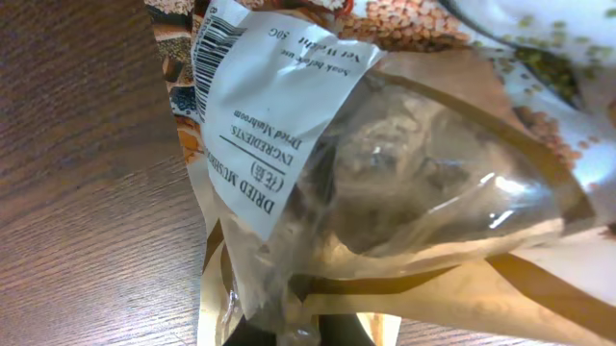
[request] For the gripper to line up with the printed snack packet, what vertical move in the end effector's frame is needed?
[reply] 39 millimeters up
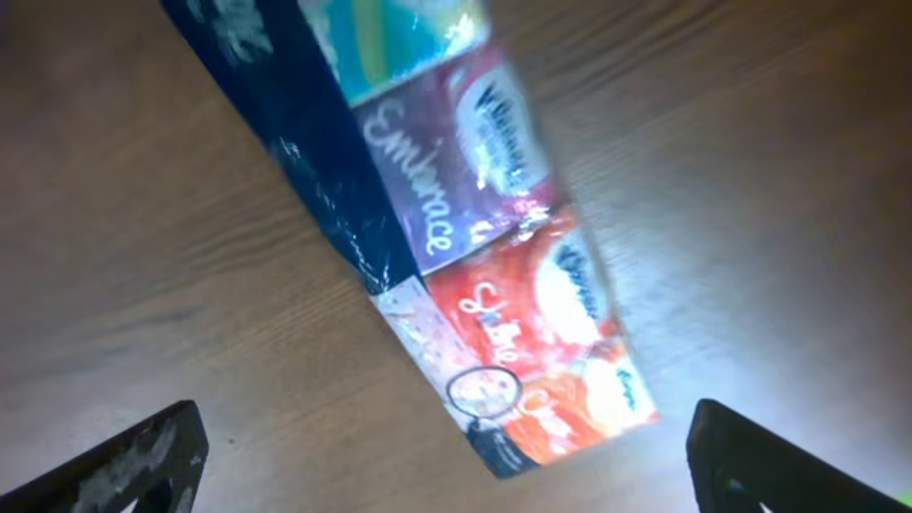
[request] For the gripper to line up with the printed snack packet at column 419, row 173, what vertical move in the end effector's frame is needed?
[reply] 39 millimeters up
